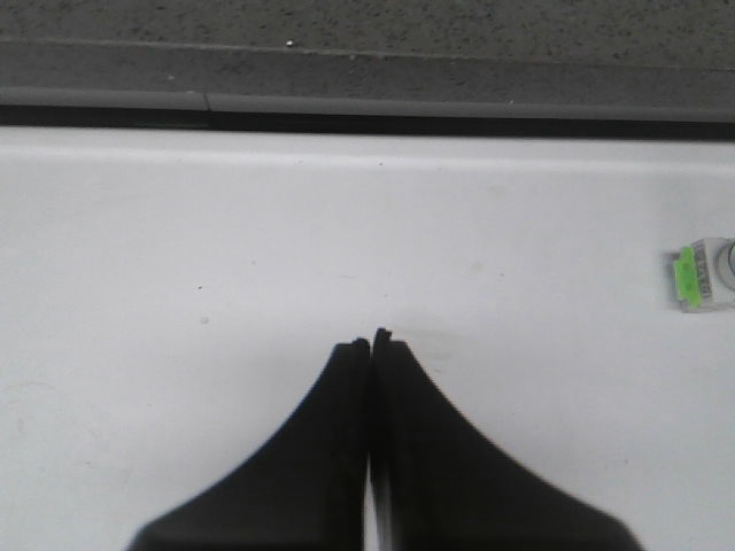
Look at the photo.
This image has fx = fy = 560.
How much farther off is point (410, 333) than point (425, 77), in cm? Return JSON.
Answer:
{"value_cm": 4.9}
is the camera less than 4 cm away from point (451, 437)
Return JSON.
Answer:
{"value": false}
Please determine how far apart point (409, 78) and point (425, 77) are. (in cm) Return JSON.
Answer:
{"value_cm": 0.8}
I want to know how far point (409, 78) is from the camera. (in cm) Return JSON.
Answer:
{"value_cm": 28.1}
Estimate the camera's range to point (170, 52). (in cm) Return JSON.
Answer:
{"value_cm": 25.8}
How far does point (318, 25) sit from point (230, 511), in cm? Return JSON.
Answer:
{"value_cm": 24.4}
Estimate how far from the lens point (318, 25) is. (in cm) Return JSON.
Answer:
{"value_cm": 26.5}
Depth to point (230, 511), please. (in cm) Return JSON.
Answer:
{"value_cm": 6.2}
